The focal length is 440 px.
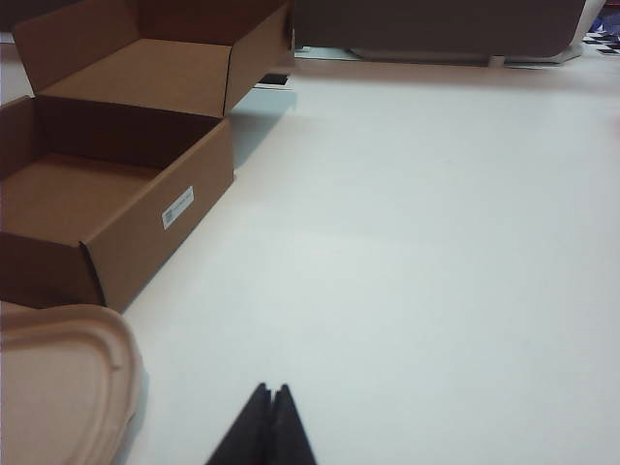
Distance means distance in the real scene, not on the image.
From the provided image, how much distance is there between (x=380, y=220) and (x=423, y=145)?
0.157m

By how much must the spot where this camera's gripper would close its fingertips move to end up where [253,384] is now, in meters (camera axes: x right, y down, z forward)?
(-0.025, 0.047, 0.146)

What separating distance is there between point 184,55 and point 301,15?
10.66 inches

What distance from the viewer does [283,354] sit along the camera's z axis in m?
0.259

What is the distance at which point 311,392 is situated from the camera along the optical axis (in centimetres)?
23.9

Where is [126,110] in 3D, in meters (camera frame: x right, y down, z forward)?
(-0.172, -0.109, 0.402)

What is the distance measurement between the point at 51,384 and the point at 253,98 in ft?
1.460

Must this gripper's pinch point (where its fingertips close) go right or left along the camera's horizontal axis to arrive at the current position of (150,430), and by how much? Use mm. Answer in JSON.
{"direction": "left", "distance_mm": 73}

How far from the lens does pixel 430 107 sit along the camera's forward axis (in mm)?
580

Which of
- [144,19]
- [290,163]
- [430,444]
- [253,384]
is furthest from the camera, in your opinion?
[144,19]

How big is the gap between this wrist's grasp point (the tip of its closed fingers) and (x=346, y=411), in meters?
0.148

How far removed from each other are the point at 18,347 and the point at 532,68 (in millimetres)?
780

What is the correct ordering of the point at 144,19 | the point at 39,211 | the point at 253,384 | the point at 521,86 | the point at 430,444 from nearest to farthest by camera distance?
the point at 430,444 → the point at 253,384 → the point at 39,211 → the point at 144,19 → the point at 521,86

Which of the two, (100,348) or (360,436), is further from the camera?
(100,348)

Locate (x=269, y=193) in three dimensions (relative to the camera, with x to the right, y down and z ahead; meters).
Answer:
(-0.042, -0.035, 0.401)

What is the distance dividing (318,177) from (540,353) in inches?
9.56

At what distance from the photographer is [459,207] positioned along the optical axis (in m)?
0.388

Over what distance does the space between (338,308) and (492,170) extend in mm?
251

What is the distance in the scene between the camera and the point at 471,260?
13.05 inches

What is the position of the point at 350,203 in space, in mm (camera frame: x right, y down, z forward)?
(31, -24, 390)

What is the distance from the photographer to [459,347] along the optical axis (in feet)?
0.871

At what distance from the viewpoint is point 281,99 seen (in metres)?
0.592

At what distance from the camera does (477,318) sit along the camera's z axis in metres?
0.285

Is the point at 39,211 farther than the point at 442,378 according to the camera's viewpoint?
Yes

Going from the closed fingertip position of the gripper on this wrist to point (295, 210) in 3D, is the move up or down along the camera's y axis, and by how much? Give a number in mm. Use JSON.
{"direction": "up", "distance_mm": 55}

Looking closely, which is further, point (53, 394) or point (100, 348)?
point (100, 348)

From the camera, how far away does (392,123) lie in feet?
1.749
